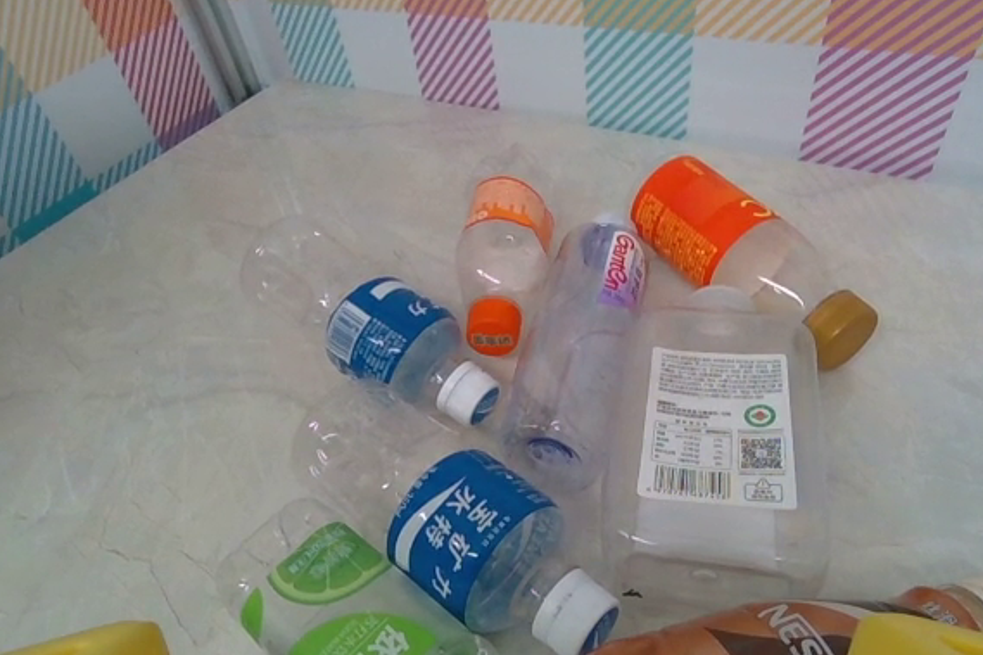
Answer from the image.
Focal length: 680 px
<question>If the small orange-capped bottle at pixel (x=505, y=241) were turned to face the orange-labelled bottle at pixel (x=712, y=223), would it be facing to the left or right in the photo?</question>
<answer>right</answer>
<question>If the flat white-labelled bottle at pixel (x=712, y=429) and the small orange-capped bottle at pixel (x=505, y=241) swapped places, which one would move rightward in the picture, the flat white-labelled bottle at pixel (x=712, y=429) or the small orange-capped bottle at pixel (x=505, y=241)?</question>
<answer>the small orange-capped bottle</answer>
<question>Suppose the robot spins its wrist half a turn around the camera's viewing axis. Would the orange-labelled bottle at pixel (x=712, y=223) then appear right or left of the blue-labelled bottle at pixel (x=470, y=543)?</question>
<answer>left</answer>
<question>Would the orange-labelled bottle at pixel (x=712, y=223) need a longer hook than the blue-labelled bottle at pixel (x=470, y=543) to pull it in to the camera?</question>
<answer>yes</answer>
